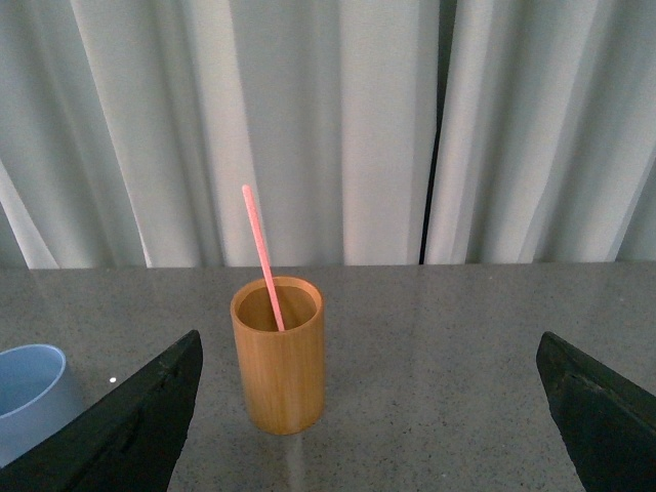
The blue cup: how far in front of the fingers, along the direction the hand points? Use a full sentence.

Only counting the approach direction, the blue cup is forward of the fingertip plane by 4.4 in.

To center the blue cup on the gripper's axis, what sideways and vertical motion is required? Use a full sentence.

To line the gripper up with the blue cup, it should move 8.8 in to the left and 7.0 in down.

